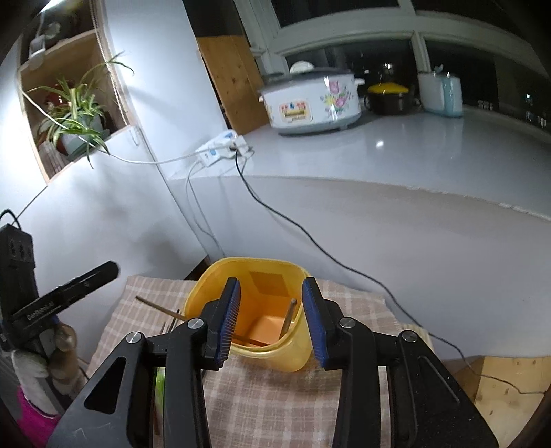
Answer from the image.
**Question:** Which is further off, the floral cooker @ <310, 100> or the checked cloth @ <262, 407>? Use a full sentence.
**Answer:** Depth comparison of the floral cooker @ <310, 100> and the checked cloth @ <262, 407>: the farther is the floral cooker.

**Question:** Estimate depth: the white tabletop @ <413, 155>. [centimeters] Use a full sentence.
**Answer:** The estimated depth of the white tabletop @ <413, 155> from the camera is 27.3 centimeters.

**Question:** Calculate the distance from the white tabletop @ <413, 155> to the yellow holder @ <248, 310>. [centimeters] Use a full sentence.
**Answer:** The straight-line distance between the white tabletop @ <413, 155> and the yellow holder @ <248, 310> is 37.0 centimeters.

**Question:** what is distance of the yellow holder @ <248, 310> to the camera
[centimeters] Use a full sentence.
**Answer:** Looking through the camera, the yellow holder @ <248, 310> is about 32.2 centimeters away.

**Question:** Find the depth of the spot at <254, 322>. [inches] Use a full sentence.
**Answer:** The spot at <254, 322> lies at roughly 13.2 inches from the camera.

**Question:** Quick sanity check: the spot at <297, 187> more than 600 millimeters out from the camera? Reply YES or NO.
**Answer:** NO

